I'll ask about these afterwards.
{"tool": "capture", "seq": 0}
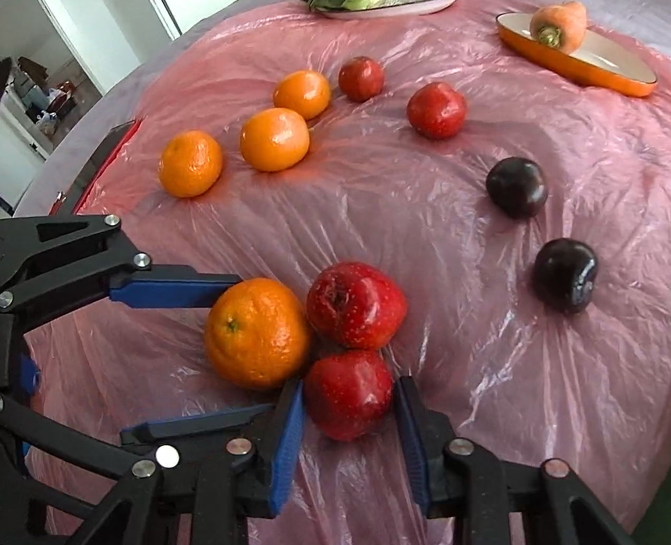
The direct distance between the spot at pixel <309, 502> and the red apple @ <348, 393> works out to 4.4 cm.
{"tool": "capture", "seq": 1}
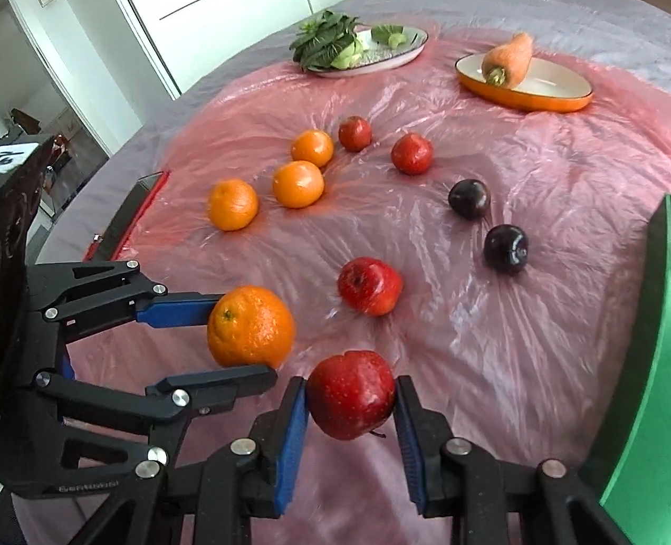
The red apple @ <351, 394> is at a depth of 10.0 cm.
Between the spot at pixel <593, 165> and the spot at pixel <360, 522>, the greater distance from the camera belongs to the spot at pixel <593, 165>.
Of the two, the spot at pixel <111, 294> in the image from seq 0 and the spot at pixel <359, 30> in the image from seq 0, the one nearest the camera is the spot at pixel <111, 294> in the image from seq 0.
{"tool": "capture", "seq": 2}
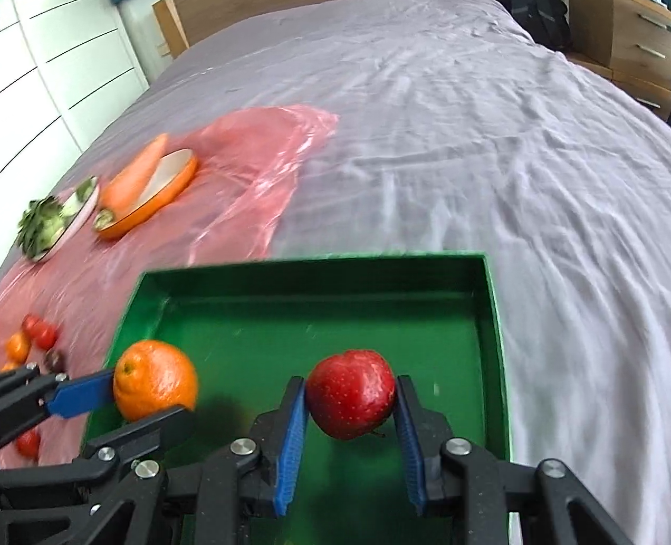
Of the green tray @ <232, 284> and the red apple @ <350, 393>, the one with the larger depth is the green tray.
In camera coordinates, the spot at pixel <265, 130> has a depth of 29.4 cm.
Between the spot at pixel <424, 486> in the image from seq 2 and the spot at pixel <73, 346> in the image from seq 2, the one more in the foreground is the spot at pixel <424, 486> in the image from seq 2.
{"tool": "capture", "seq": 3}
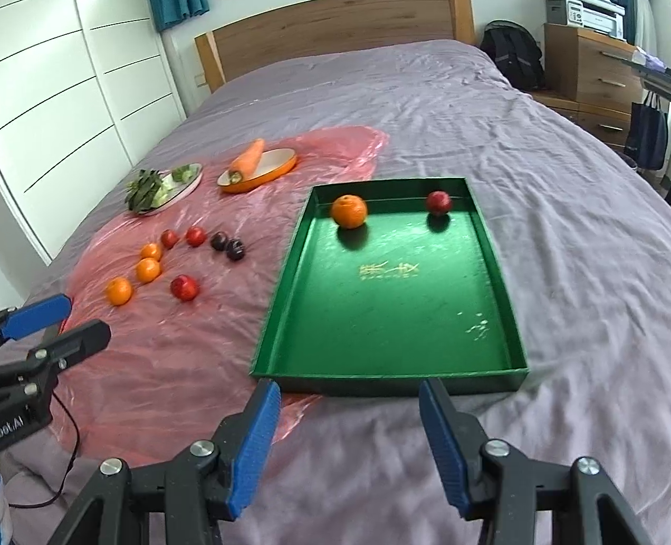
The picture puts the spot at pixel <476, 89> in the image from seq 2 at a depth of 37.0 cm.
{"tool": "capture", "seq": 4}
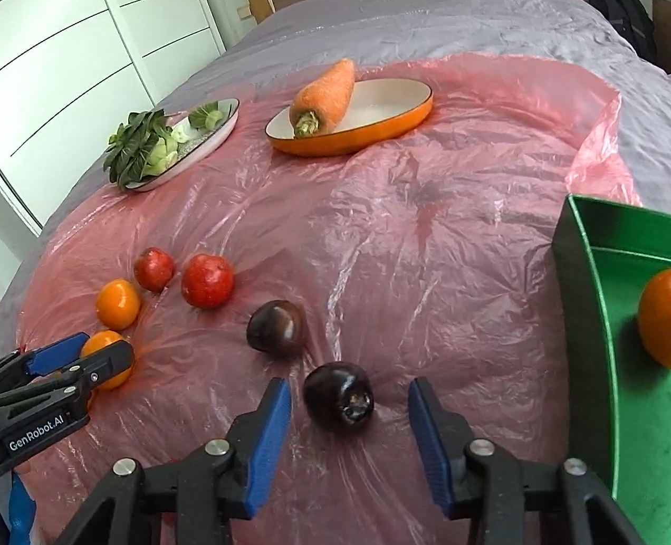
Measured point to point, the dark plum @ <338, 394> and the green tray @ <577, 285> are 10.7 cm apart.
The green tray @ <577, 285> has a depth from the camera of 10.8 cm.
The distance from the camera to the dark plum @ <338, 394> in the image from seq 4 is 11.1 cm.
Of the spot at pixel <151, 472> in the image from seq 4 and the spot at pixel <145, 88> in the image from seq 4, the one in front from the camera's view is the spot at pixel <151, 472> in the image from seq 4.
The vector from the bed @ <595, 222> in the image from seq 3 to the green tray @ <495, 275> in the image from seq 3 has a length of 20.4 cm.
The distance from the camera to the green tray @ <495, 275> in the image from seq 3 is 29.3 cm.
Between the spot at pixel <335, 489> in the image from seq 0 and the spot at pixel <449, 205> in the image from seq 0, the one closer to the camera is the spot at pixel <335, 489> in the image from seq 0.
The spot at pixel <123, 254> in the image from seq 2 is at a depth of 28.7 cm.
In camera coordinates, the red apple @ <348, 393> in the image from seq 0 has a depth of 9.9 cm.
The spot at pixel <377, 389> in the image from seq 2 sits 10.2 cm from the camera.
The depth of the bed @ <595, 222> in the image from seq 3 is 32.7 cm.
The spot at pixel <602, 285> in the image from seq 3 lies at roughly 25.9 cm from the camera.
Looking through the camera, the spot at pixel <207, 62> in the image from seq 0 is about 27.0 cm away.
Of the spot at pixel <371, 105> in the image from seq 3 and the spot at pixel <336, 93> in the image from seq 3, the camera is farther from the spot at pixel <336, 93> in the image from seq 3.
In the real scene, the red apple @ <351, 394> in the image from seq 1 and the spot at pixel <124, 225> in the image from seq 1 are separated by 38.6 cm, point to point.
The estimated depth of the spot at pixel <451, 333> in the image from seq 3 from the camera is 27.7 cm.
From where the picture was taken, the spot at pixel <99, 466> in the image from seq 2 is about 7.3 cm away.
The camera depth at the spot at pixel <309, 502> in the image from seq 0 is 9.4 cm.
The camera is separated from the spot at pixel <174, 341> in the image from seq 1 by 21.3 cm.
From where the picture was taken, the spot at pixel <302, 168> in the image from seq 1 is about 25.0 cm away.
